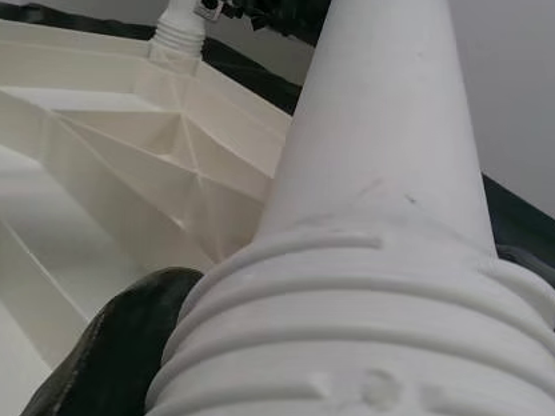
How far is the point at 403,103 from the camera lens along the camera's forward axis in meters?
0.079

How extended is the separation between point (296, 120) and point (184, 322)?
39 millimetres

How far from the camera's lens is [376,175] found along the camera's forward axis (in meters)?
0.067

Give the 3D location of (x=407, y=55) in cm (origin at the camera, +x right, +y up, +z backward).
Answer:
(2.2, 2.6, -9.1)

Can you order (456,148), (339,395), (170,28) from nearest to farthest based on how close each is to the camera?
(339,395) → (456,148) → (170,28)

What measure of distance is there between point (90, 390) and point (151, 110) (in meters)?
0.421

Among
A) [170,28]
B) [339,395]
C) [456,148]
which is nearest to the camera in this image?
[339,395]

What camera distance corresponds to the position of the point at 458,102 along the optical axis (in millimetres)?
85

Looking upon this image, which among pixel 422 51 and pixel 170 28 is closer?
pixel 422 51

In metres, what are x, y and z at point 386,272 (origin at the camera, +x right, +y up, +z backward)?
(0.012, -0.007, -0.058)

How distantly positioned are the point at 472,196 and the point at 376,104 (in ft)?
0.064

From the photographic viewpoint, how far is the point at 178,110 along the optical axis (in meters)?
0.468

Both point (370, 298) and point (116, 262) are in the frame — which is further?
point (116, 262)

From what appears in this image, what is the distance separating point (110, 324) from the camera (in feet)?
0.226

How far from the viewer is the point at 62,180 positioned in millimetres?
280

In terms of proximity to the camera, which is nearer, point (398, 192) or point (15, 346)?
point (398, 192)

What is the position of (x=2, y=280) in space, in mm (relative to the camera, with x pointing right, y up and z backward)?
(-103, -27, -201)

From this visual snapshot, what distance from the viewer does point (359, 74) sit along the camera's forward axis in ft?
0.282

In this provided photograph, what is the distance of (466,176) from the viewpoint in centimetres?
7.2

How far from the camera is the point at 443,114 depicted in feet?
0.260

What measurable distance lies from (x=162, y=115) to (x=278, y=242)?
0.365 meters
